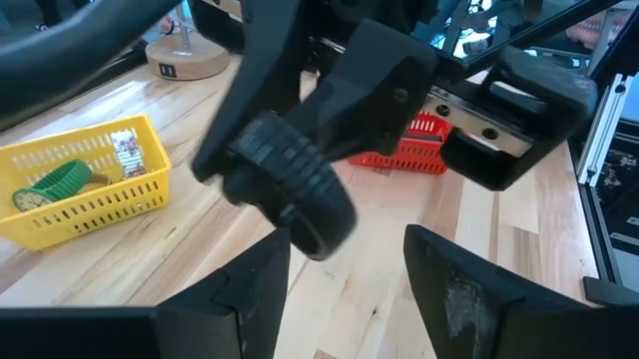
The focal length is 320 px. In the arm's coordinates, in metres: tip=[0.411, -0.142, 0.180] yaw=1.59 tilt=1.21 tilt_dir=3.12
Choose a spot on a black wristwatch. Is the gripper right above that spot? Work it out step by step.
Black wristwatch: pixel (300, 189)
Spot straight below the gripper: (351, 239)
Error right in the image ≈ -0.018 m
Error up in the image ≈ 0.003 m
Image right, in the arm's axes = (cos(yaw), sin(yaw)) = (cos(1.59), sin(1.59)) = (-0.019, 1.000)
Image up, in the arm's axes = (-sin(yaw), cos(yaw)) = (-1.000, -0.019)
Move = error right × image right + error up × image up = -0.018 × (-0.019, 1.000) + 0.003 × (-1.000, -0.019) = (-0.003, -0.018) m
New position = tip + move = (0.411, -0.142) + (-0.003, -0.018) = (0.408, -0.160) m
Length of the move = √((-0.003)² + (-0.018)²) = 0.018 m
Lined up (within 0.02 m)? 0.018 < 0.02, so yes
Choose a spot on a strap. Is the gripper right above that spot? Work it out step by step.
Strap: pixel (314, 214)
Spot straight below the gripper: (351, 239)
Error right in the image ≈ -0.013 m
Error up in the image ≈ 0.000 m
Image right, in the arm's axes = (cos(yaw), sin(yaw)) = (cos(1.59), sin(1.59)) = (-0.019, 1.000)
Image up, in the arm's axes = (-sin(yaw), cos(yaw)) = (-1.000, -0.019)
Move = error right × image right + error up × image up = -0.013 × (-0.019, 1.000) + 0.000 × (-1.000, -0.019) = (0.000, -0.013) m
New position = tip + move = (0.411, -0.142) + (0.000, -0.013) = (0.411, -0.155) m
Length of the move = √(0.000² + (-0.013)²) = 0.013 m
Lined up (within 0.02 m)? 0.013 < 0.02, so yes
